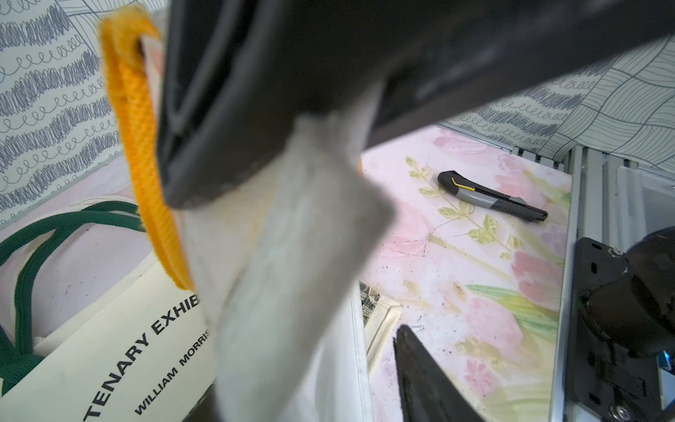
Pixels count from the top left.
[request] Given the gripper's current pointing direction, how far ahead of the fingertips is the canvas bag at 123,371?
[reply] 0.078 meters.
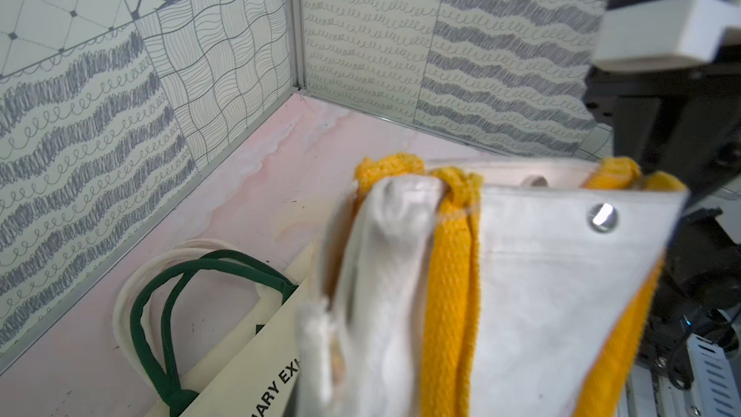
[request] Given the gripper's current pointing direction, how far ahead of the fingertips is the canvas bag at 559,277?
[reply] 0.015 meters.
